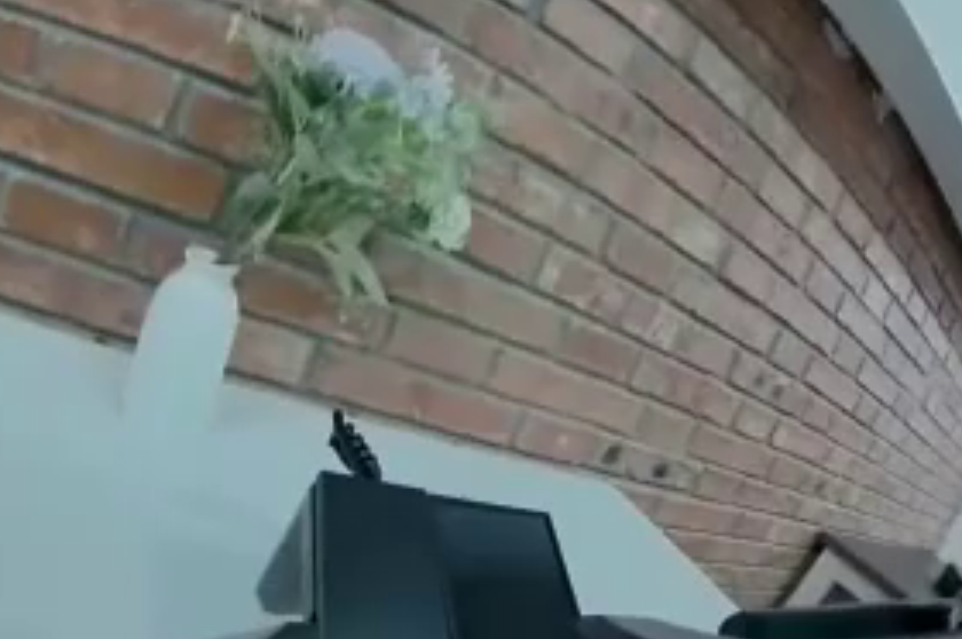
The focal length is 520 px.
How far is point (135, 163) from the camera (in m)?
0.372
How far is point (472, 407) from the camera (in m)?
0.566
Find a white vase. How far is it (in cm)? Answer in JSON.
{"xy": [187, 331], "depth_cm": 31.9}
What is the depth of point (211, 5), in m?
0.345
